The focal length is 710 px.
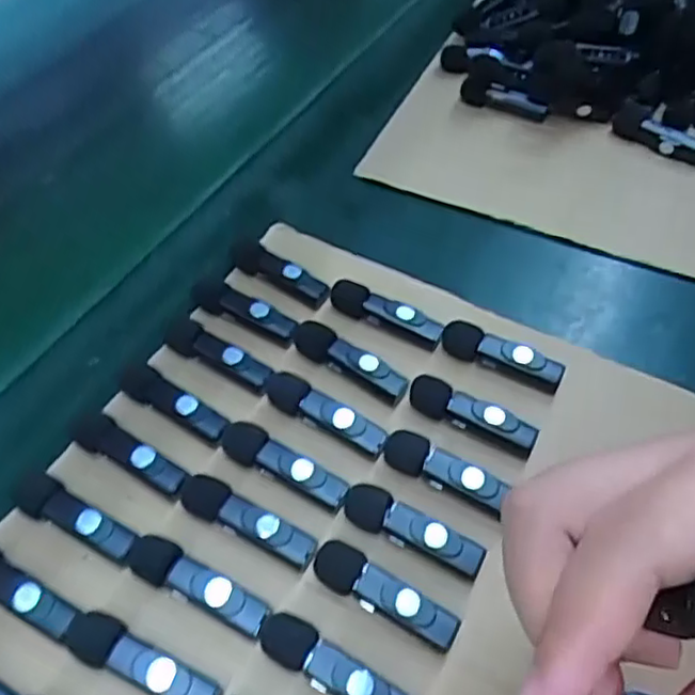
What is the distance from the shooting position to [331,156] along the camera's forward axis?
19.26 inches

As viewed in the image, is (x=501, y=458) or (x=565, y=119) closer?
(x=501, y=458)

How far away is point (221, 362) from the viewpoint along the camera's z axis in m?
0.363

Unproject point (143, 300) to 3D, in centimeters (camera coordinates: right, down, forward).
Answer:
(-11.9, -2.8, 41.5)

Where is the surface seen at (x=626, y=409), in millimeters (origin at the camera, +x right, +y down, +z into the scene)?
(143, 32, 364)

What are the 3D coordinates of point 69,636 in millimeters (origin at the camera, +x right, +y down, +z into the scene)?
(-110, 115, 282)

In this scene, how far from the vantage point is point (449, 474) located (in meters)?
0.327

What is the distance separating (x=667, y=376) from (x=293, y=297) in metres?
0.209

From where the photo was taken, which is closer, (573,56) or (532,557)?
(532,557)

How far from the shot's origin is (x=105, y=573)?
30.5 cm

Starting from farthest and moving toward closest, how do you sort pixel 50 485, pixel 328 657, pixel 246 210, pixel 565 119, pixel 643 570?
pixel 565 119
pixel 246 210
pixel 50 485
pixel 328 657
pixel 643 570

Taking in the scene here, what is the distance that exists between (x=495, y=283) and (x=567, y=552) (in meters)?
0.265

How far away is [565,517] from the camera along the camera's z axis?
0.165m

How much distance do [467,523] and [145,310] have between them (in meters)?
0.214

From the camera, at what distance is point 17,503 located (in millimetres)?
317

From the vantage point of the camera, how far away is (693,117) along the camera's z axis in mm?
503

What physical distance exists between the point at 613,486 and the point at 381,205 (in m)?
0.308

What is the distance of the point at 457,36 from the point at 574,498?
487 mm

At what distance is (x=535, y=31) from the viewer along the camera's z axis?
533mm

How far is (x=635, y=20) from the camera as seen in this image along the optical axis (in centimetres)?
49.0

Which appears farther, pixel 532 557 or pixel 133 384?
pixel 133 384

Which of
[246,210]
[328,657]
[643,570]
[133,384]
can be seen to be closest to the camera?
[643,570]

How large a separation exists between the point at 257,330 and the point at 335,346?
0.046 meters
